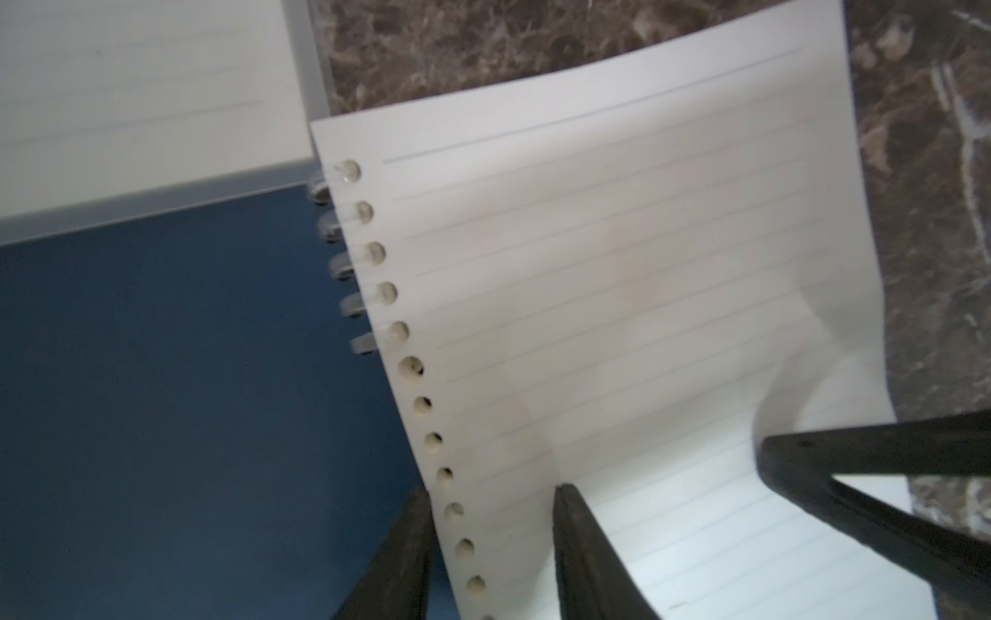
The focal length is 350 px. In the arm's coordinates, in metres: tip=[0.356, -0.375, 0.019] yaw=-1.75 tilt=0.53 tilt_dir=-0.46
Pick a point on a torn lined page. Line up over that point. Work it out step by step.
Torn lined page: at (621, 229)
Where the gripper would land: (492, 505)
Gap right in the image ≈ 0.037 m
Gap up in the image ≈ 0.072 m
Image right, in the arm's axes = (cos(yaw), sin(yaw)) = (cos(-1.75), sin(-1.75)) = (-0.178, -0.984)
Image up, in the arm's axes = (-sin(yaw), cos(yaw)) = (0.984, -0.178)
Move = gap right · image right + gap up · image up = 0.037 · (-0.178, -0.984) + 0.072 · (0.984, -0.178) = (0.064, -0.049) m
Goal = tip + move = (0.356, -0.375) + (0.064, -0.049) = (0.420, -0.424) m
Length of the move = √(0.064² + (-0.049)²) = 0.081 m
Lined up already (within 0.02 m)? 0.081 ≥ 0.02, so no
